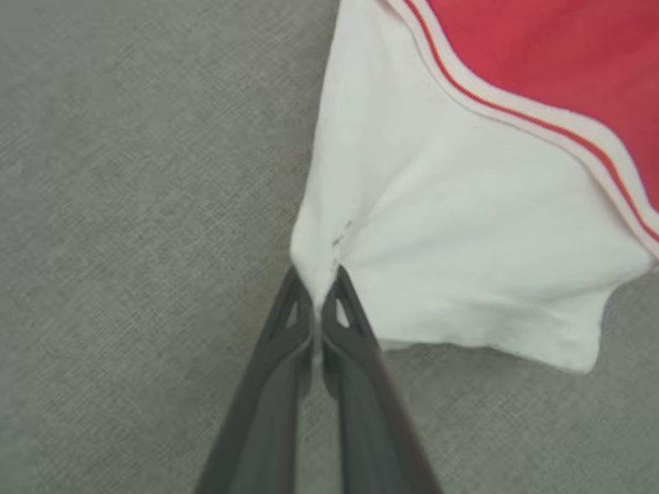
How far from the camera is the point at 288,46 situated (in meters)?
0.193

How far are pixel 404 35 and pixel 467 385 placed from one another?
5.98 inches

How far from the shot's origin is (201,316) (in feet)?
0.544

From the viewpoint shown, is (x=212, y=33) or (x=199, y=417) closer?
(x=199, y=417)

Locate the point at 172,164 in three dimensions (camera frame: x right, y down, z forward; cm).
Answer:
(-7.0, -3.7, 17.8)

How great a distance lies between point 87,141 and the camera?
7.02 inches

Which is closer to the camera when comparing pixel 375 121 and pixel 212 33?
pixel 375 121

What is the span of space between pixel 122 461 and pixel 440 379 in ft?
0.432

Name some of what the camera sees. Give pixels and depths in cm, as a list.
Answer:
- white sleeve [460, 237]: 16.0 cm

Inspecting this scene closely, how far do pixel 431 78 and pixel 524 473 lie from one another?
16.9 centimetres

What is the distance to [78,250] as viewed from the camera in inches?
6.61

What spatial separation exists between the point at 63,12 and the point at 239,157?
5.00 inches

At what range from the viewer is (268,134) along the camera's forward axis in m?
0.182

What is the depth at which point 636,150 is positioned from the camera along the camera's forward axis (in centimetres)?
18.1

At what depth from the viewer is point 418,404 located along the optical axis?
168mm

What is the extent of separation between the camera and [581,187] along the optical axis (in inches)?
6.91

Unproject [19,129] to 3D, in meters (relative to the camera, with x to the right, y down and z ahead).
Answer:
(-0.145, -0.055, 0.179)
